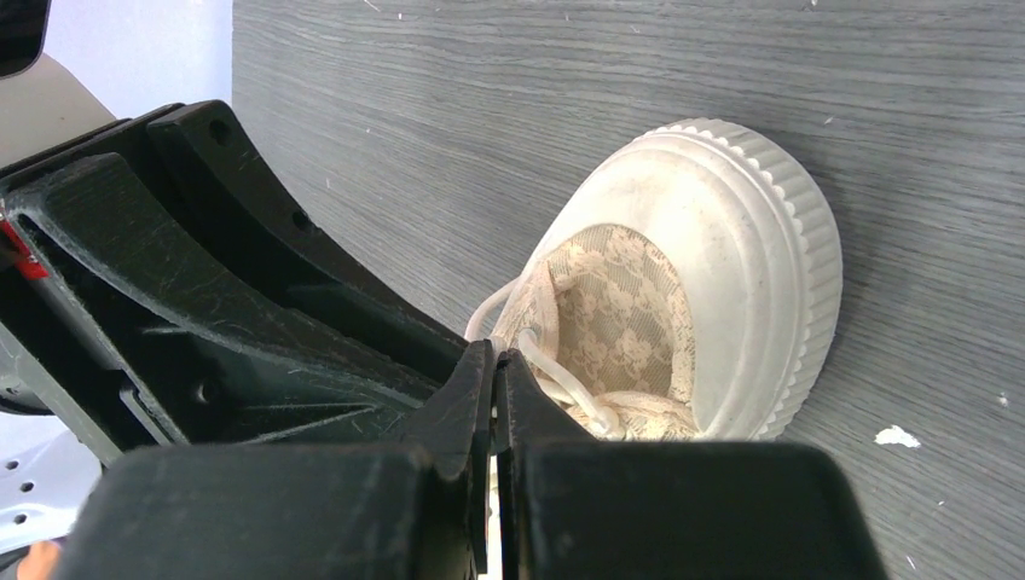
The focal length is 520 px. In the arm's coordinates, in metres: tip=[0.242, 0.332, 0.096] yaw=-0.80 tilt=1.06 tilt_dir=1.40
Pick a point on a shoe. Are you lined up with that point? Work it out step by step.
Shoe: at (667, 320)
Where the gripper would land if it went straight down: (603, 338)
Offset right in the picture ≈ 0.030 m
Offset up in the picture ≈ 0.010 m
Picture right, in the arm's axes = (cos(yaw), sin(yaw)) = (cos(-0.80), sin(-0.80)) = (0.697, -0.717)
Picture up, in the arm's axes = (-sin(yaw), cos(yaw)) = (0.717, 0.697)
Move = offset right · picture right + offset up · picture up = 0.030 · (0.697, -0.717) + 0.010 · (0.717, 0.697) = (0.028, -0.015) m
New position = tip + move = (0.242, 0.332) + (0.028, -0.015) = (0.270, 0.317) m
Length of the move = √(0.028² + (-0.015)²) = 0.032 m
Lined up (within 0.02 m)? 0.032 ≥ 0.02, so no
